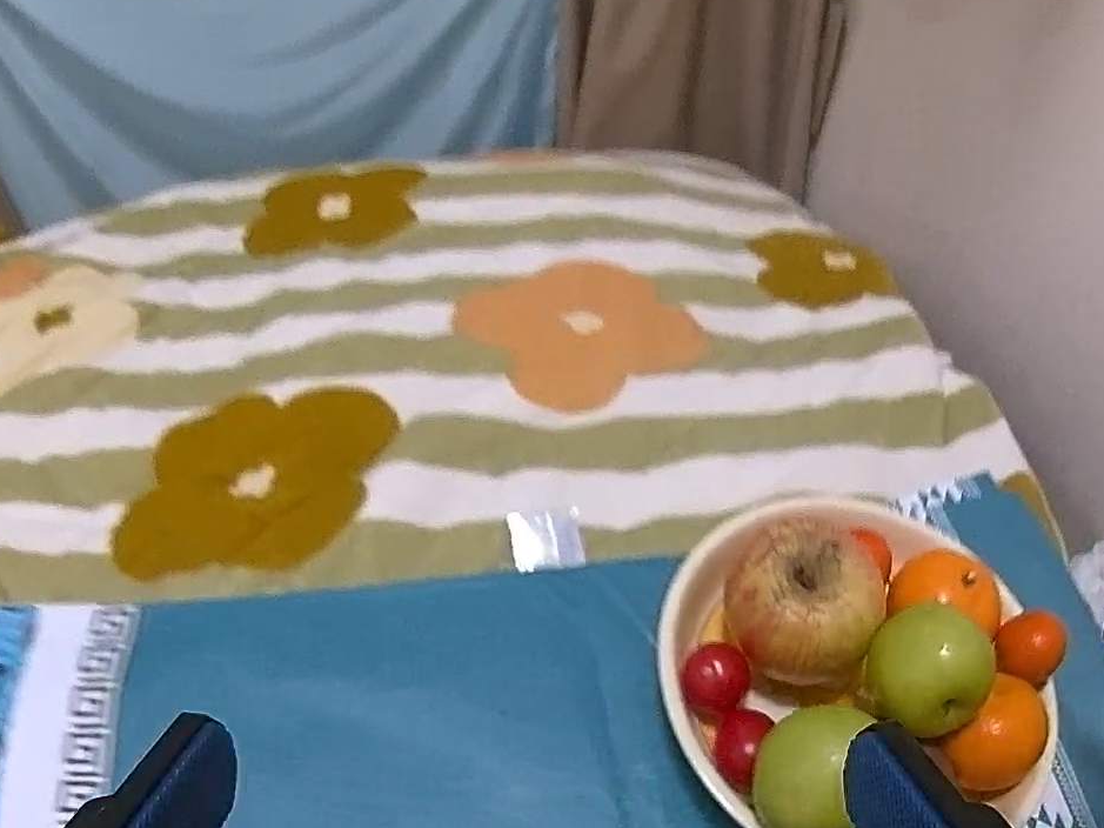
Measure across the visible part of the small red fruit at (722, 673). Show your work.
Real span ≈ 3.0 cm
Edges: (684, 696), (746, 659)
Span in the image = √((746 - 684)² + (696 - 659)²) = 72 px
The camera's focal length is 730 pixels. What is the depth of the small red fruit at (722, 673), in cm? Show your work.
Depth = focal length · real span / span in the image = 730 · 3.0 / 72 = 30.4 cm
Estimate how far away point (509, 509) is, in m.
0.637
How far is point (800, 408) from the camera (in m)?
0.737
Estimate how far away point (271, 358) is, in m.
0.763
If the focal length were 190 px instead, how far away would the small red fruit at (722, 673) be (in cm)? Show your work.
Depth = focal length · real span / span in the image = 190 · 3.0 / 72 = 7.9 cm
